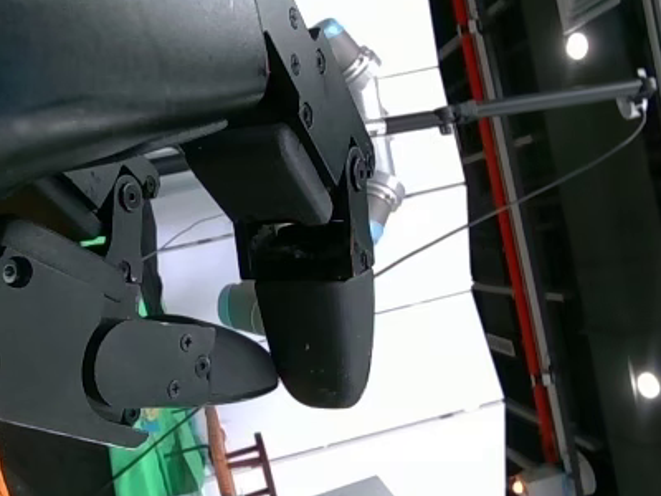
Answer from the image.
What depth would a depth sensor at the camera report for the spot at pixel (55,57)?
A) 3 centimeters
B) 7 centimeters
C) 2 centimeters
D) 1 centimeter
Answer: B
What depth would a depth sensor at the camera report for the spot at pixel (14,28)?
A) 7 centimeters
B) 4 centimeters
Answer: A
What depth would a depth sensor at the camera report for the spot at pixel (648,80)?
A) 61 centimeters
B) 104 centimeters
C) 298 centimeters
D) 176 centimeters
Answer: B
